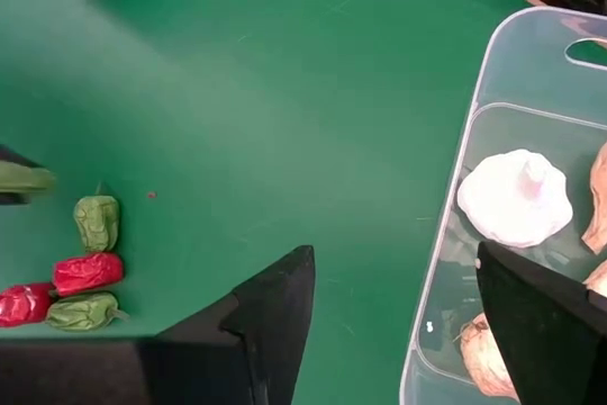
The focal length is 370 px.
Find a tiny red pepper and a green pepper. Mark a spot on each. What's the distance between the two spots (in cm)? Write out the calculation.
Tiny red pepper: at (91, 271), depth ≈ 22.3 cm
Green pepper: at (83, 313), depth ≈ 21.9 cm
Difference in the image plane ≈ 2.5 cm
Depth difference = 22.3 − 21.9 = 0.4 cm
Straight-line distance = √(difference in the image plane² + depth difference²) = √(2.5² + 0.4²) = 2.5 cm
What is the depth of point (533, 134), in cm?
22.6
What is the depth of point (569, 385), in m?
0.07
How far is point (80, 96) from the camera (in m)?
0.26
